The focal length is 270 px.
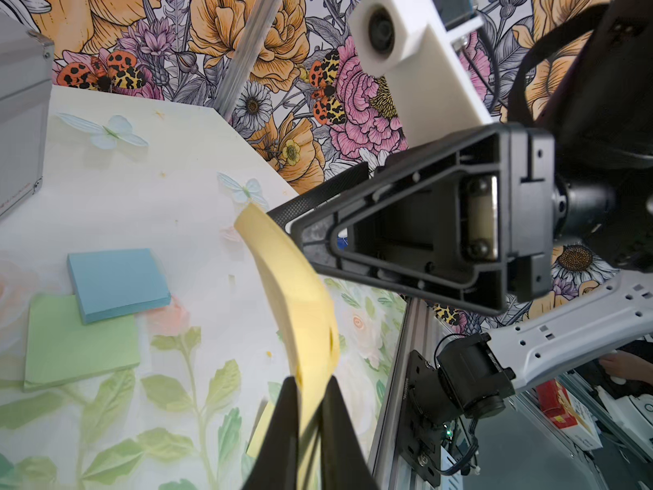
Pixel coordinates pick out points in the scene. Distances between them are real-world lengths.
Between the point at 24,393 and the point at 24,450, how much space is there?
0.037m

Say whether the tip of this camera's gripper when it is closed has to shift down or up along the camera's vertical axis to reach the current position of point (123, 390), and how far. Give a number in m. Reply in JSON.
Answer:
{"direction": "down", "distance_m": 0.073}

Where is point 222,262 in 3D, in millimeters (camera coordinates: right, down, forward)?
(-157, 24, 405)

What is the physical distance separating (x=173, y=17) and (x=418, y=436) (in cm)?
81.8

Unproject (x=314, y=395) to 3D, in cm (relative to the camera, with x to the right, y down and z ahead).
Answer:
(-0.4, 4.1, 8.2)

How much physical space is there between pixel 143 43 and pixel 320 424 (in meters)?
0.696

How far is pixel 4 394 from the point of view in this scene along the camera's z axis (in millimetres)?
193

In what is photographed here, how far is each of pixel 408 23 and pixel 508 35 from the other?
587 mm

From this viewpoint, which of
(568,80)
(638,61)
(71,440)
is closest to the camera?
(638,61)

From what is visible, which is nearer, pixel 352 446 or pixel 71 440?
pixel 352 446

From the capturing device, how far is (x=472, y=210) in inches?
4.51

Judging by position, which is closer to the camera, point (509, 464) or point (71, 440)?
point (71, 440)

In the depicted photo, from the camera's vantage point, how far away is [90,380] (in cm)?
22.8

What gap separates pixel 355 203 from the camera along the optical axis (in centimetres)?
10.4

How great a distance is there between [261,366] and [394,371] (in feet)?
0.846

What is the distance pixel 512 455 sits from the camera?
1.785ft

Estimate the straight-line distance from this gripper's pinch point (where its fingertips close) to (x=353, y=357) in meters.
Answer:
0.373

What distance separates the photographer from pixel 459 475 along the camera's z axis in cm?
42.6

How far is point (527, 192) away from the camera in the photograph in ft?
0.372

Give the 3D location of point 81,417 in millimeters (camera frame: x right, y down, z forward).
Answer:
(-194, 128, 211)

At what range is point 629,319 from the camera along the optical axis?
0.344 metres

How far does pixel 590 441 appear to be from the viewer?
29.04 inches

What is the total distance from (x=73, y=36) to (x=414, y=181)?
617 millimetres

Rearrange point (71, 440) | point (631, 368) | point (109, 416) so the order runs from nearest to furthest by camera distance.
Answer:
1. point (71, 440)
2. point (109, 416)
3. point (631, 368)

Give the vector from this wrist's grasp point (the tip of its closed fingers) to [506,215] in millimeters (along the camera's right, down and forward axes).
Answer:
(74, -59, 13)

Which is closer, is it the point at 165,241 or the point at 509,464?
the point at 165,241

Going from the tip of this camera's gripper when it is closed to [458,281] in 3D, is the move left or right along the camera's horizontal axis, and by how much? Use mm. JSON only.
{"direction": "right", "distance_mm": 58}
